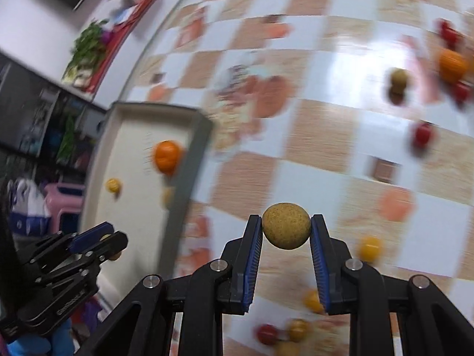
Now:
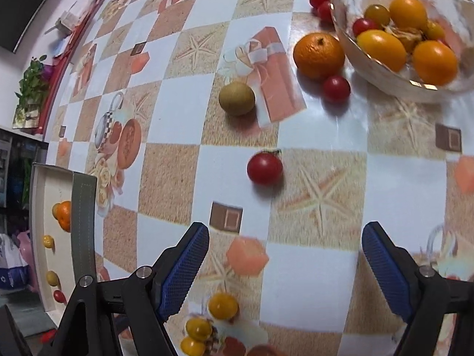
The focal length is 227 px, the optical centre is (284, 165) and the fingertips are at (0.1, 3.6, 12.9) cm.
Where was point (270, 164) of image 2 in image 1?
[429, 131]
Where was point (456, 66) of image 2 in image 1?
out of view
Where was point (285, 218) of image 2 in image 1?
[428, 175]
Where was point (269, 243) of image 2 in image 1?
[416, 193]
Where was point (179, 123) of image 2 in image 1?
[335, 88]
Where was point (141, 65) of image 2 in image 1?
[281, 33]
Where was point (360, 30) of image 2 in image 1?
out of view
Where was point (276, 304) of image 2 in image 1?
[414, 247]
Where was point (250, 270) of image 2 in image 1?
[399, 215]
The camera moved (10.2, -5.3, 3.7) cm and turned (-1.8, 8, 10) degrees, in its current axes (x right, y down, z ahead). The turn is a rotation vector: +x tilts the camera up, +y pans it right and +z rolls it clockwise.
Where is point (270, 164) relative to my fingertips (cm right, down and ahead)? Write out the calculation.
Same point in image 1: (429, 131)
Lens distortion: too large to triangulate
Depth: about 14.0 cm
Right of the camera = (x - centre x) * depth / focal length = (270 - 284) * 14.0 / 227 = -0.9 cm
Down from the camera = (y - centre y) * depth / focal length = (164 - 165) * 14.0 / 227 = -0.1 cm
From the fingertips = (right, down, depth) - fingertips = (-0.9, -0.1, 14.0) - (0.1, 3.6, 12.9) = (-1.0, -3.7, 1.1) cm
Between the fingers? no
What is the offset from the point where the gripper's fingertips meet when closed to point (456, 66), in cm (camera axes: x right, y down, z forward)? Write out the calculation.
Same point in image 1: out of view, so can't triangulate
Depth: about 11.3 cm
Right of the camera: about 12.0 cm
Down from the camera: about -6.9 cm
From the fingertips = (right, down, depth) - fingertips = (12.0, -6.9, 11.3) - (0.1, 3.6, 12.9) = (11.9, -10.5, -1.6) cm
Between the fingers? no
